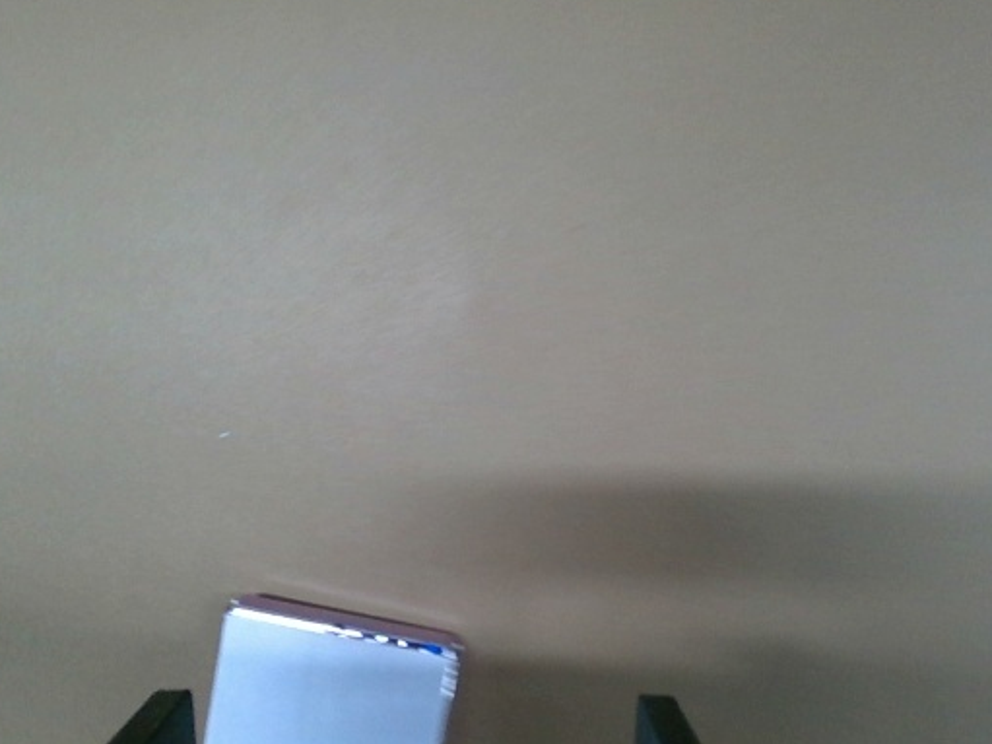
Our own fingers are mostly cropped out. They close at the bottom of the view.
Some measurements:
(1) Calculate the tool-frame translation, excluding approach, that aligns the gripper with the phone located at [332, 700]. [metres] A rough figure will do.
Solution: 0.03 to the left, 0.03 down
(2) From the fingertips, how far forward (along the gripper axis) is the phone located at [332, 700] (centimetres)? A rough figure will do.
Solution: 7
